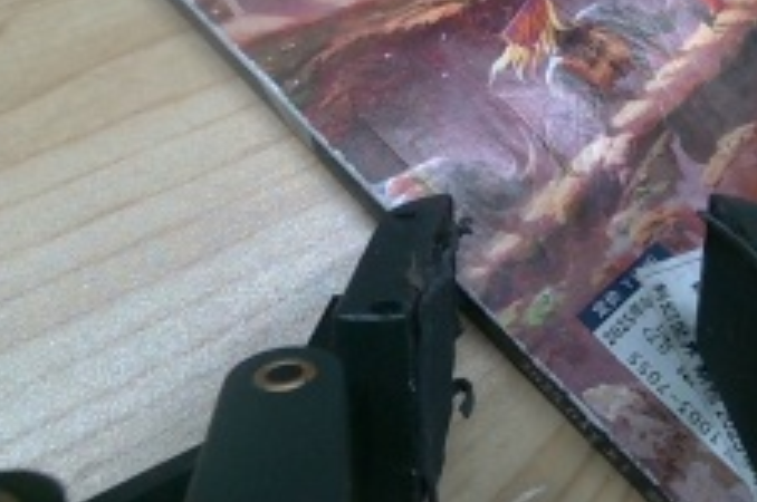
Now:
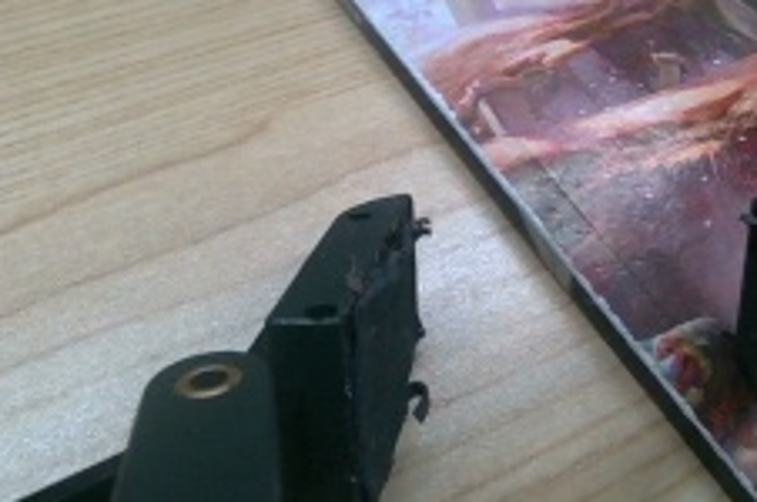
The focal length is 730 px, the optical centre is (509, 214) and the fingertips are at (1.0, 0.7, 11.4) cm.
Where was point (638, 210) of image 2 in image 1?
[375, 69]
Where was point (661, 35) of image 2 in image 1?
out of view
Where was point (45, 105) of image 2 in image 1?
out of view
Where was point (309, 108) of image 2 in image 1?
[48, 10]
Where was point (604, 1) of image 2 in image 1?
out of view
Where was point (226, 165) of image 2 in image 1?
out of view
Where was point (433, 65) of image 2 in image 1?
out of view
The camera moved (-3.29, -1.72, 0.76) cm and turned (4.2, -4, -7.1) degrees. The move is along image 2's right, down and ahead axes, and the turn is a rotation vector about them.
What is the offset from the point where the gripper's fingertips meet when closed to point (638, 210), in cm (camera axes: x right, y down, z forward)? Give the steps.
Same point in image 1: (375, 69)
Lens distortion: small
Corrected for the turn = (375, 69) rotated by (-4.2, 4, 7.1) degrees = (444, 113)
Disparity in x = 444 - 638 = -194 px
Pixels from centre = 444 - 509 = -65 px
Depth = (focal length * move right - pixels from centre * move ahead) / disparity = (730 * (-3.29) - (-65) * 0.76) / (-194) = (-2401.7 - (-49.4)) / (-194) = -2352.3 / (-194) = 12.1 cm
Right of the camera = (x - centre x) * depth / focal length = (638 - 509) * 12.1 / 730 = 2.1 cm
Down from the camera = (y - centre y) * depth / focal length = (210 - 214) * 12.1 / 730 = -0.1 cm
Offset = (right, down, depth) - fingertips = (2.1, -0.1, 12.1) - (1.0, 0.7, 11.4) = (1.1, -0.8, 0.7) cm
Between the fingers? maybe
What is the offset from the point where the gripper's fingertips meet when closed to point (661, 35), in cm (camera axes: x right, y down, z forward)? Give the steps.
Same point in image 1: out of view, so can't triangulate
Depth by eye ≈ 14.4 cm
Right of the camera = (x - centre x) * depth / focal length = (661 - 509) * 14.4 / 730 = 3.0 cm
Down from the camera = (y - centre y) * depth / focal length = (35 - 214) * 14.4 / 730 = -3.5 cm
Offset = (right, down, depth) - fingertips = (3.0, -3.5, 14.4) - (1.0, 0.7, 11.4) = (2.0, -4.2, 3.0) cm
Between the fingers? no
